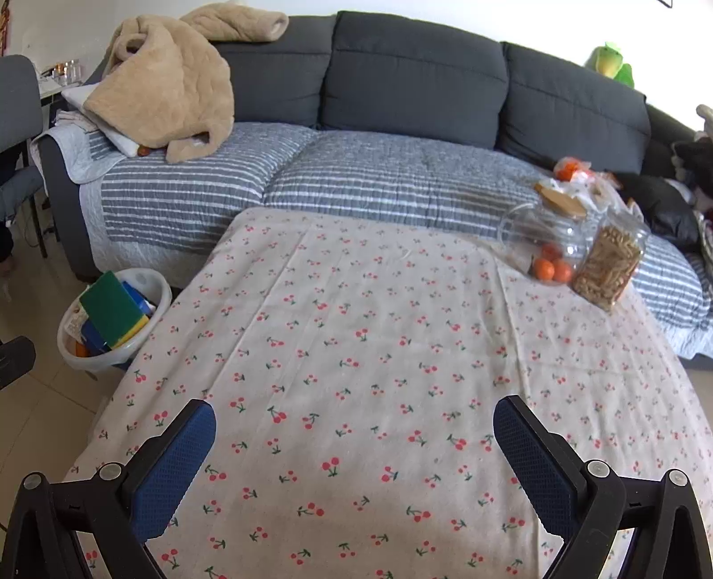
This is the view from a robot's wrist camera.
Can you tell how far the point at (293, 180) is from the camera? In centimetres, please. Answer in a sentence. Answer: The camera is 58.0 cm from the point at (293, 180).
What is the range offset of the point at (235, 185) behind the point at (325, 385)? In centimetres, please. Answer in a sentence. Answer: The gap is 28.6 cm.
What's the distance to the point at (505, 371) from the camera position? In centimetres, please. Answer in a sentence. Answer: I'd say 29.9 cm.
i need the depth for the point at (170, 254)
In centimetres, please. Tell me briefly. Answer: 65.5 cm.
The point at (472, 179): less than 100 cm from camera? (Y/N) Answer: Y
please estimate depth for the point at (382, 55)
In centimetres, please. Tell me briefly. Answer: 80.3 cm, roughly.
